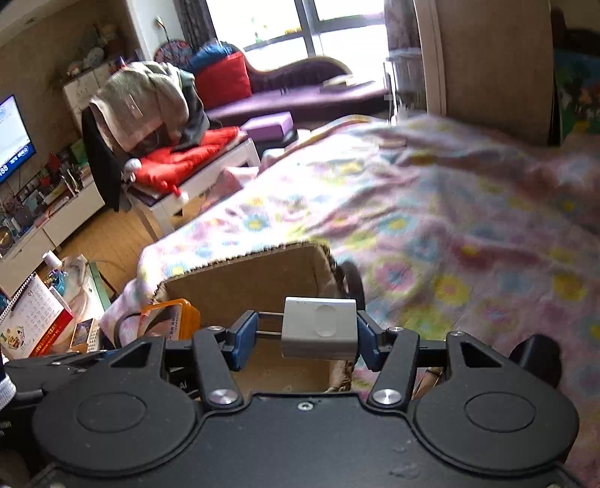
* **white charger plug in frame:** yes
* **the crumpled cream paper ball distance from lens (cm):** no crumpled cream paper ball in view
